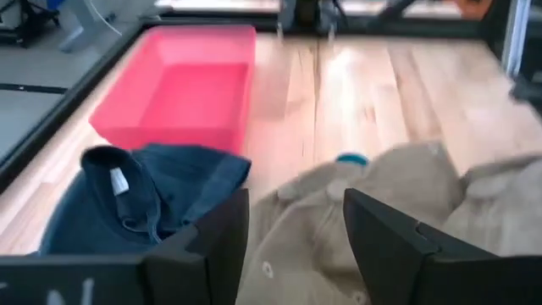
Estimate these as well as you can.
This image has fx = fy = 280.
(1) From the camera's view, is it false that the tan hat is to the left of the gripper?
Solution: Yes
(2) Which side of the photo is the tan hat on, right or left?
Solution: Right
